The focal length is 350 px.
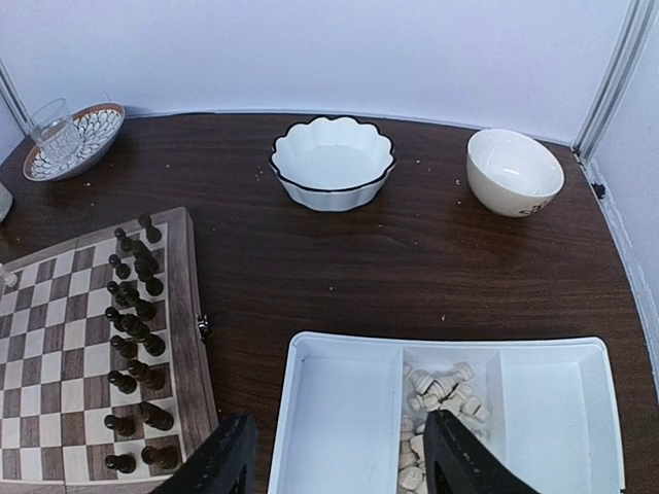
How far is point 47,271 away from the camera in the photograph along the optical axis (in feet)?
1.002

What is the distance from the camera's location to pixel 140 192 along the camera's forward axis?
16.19 inches

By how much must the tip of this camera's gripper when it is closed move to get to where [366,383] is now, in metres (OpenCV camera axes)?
(0.024, 0.057, 0.173)

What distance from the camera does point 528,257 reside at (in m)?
0.341

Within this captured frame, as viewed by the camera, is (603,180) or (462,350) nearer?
(462,350)

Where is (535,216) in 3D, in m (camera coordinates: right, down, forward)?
(0.246, -0.034, 0.378)

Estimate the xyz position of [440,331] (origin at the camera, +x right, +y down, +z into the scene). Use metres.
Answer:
(0.094, 0.078, 0.295)

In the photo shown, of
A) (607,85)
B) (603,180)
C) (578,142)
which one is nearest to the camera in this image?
(607,85)

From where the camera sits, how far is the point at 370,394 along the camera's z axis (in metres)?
0.259

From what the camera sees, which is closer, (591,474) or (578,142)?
(591,474)

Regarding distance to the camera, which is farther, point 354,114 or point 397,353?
point 354,114

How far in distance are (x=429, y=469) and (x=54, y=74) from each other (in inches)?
32.52

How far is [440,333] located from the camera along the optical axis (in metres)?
0.293

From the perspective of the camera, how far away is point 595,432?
0.685 ft

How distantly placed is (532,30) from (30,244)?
2.528 feet

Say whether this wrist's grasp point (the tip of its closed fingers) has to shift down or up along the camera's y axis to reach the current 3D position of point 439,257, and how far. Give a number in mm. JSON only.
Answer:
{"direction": "up", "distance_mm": 41}

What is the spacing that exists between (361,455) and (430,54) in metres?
0.494

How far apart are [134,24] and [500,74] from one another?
0.583m

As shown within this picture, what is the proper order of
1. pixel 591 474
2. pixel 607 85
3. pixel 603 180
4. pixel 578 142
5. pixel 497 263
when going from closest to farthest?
pixel 591 474 → pixel 497 263 → pixel 607 85 → pixel 603 180 → pixel 578 142

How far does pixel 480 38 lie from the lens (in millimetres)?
405

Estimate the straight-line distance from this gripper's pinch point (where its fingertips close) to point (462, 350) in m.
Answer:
0.185

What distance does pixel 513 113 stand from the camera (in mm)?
488

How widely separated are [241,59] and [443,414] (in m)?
0.542

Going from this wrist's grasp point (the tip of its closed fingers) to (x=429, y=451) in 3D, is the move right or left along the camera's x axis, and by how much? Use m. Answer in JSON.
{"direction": "right", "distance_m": 0.026}

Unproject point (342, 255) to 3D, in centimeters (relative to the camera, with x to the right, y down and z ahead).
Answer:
(0.8, 1.1, 34.7)

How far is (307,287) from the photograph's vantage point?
1.065 feet

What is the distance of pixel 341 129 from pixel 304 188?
126 millimetres
